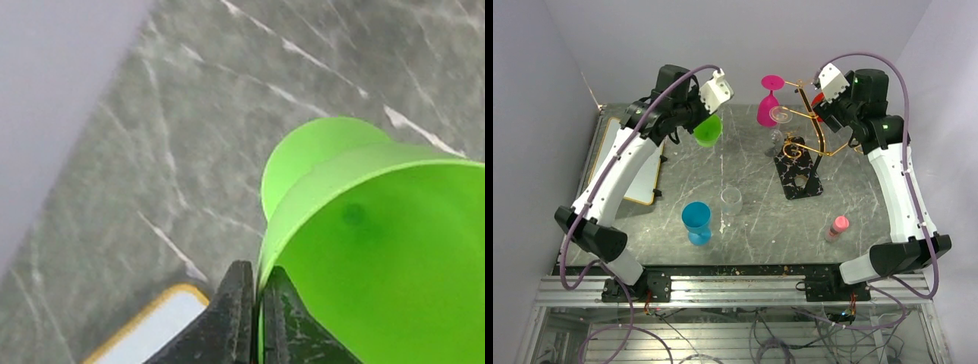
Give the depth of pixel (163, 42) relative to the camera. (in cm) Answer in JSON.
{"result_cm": 59.0}
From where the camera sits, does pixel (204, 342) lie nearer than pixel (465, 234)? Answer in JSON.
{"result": true}
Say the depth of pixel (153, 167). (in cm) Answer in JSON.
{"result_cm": 58.6}
